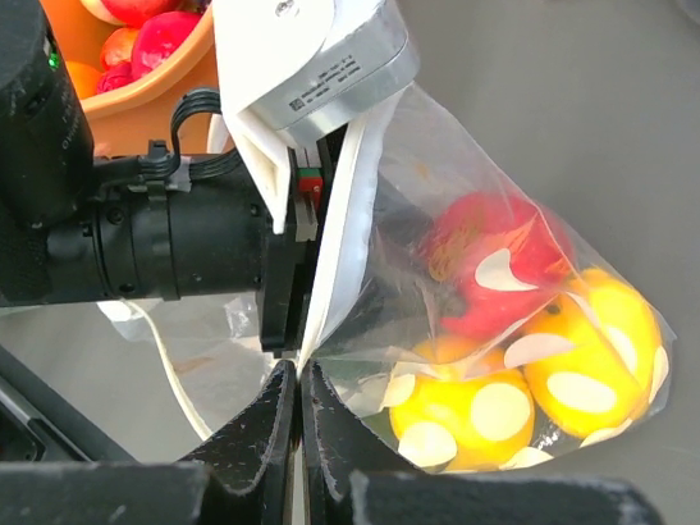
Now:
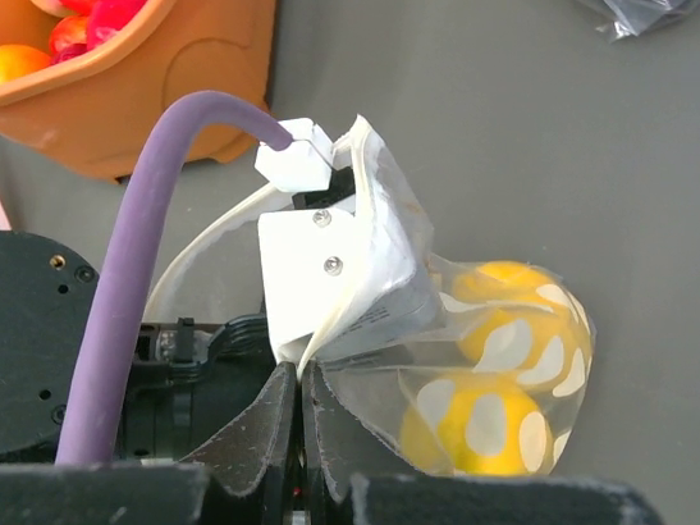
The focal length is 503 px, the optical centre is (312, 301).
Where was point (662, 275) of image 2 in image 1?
out of view
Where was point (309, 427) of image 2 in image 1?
on the gripper
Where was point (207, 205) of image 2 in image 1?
hidden
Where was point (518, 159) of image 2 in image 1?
[601, 207]
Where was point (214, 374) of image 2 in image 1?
moved
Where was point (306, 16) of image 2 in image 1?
hidden
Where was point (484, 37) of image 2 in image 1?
[570, 58]
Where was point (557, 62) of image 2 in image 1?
[657, 92]
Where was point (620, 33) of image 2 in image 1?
out of view
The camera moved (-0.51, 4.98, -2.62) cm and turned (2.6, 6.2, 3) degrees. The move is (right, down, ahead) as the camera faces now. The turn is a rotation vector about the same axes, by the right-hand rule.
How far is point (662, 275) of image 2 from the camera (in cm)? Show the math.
Match in image 1: out of view, so can't triangulate
Depth by eye ≈ 30.8 cm
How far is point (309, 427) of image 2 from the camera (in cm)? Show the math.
Match in image 1: it moves with the camera, so can't triangulate
Depth by eye ≈ 9.5 cm
